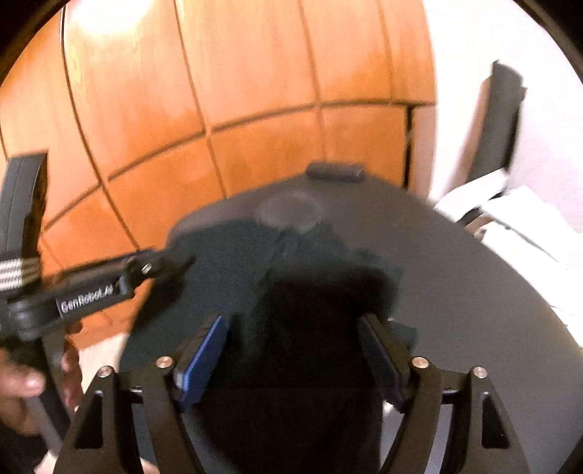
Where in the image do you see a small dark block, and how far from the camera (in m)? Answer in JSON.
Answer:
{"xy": [335, 171], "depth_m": 0.511}

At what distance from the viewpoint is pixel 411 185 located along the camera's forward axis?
97.8 cm

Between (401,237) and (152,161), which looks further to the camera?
(152,161)

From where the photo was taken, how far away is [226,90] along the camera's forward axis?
1.650 ft

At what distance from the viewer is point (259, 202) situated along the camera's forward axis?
47.5 cm

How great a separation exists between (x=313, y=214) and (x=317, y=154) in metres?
0.430

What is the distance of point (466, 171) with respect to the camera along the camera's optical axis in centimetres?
83.7

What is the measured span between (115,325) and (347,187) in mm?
1180

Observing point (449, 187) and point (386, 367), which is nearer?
point (386, 367)

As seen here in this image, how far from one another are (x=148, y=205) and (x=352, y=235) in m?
0.624

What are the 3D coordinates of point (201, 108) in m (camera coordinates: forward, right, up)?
(0.510, -0.258, 0.421)

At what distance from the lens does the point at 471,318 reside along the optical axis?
0.194 metres

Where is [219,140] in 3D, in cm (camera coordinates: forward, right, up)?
(59.0, -21.5, 34.2)

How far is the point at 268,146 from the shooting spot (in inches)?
25.70

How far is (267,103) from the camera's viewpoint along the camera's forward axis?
0.570 metres

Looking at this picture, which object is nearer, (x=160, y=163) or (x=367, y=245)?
(x=367, y=245)

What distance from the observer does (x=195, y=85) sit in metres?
0.460

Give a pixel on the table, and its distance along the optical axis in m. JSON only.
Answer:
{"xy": [473, 299], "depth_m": 0.212}

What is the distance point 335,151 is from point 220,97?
438 mm
